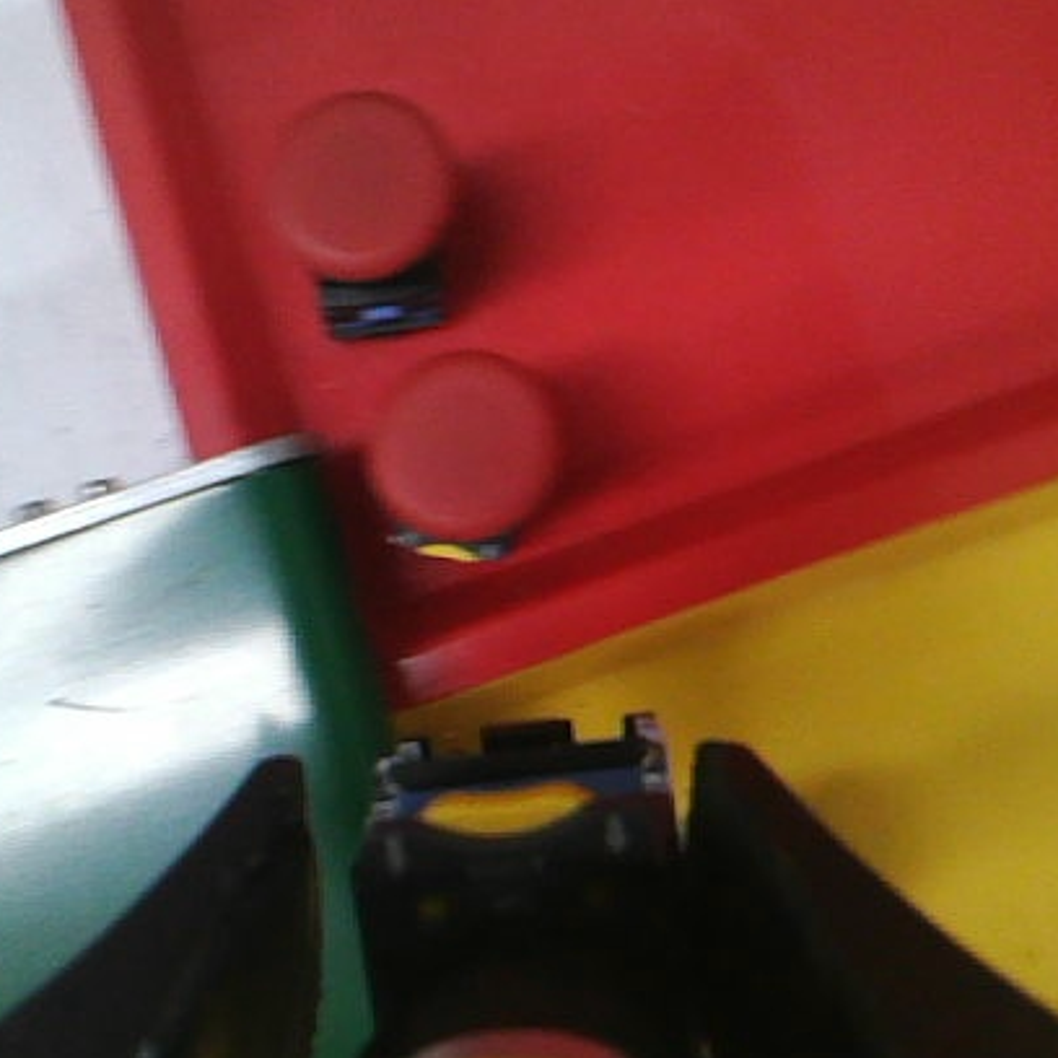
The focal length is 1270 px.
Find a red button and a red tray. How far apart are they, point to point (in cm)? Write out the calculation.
Red button: at (364, 172), depth: about 25.9 cm
Red tray: at (872, 224), depth: about 33.4 cm
Offset in the image plane: about 12.5 cm
Depth offset = 33.4 - 25.9 = 7.5 cm
Straight-line distance = sqrt(offset in the image plane^2 + depth offset^2) = sqrt(12.5^2 + 7.5^2) = 14.6 cm
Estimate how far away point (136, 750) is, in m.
0.254
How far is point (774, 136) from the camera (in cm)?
33.6
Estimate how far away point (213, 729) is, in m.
0.255
